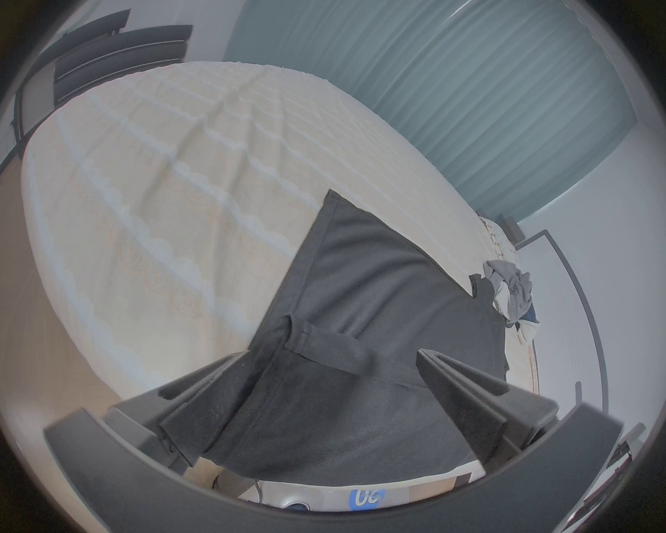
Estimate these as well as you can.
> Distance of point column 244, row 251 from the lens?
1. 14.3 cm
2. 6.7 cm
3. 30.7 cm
1. 14.3 cm
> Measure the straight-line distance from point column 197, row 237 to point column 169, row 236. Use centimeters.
2.4 cm.
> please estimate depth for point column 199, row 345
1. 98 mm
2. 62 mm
1. 98 mm
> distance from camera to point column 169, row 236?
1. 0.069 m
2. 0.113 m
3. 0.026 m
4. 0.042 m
2. 0.113 m
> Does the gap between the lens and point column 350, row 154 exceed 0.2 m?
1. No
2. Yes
2. Yes
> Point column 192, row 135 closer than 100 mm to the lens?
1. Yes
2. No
2. No
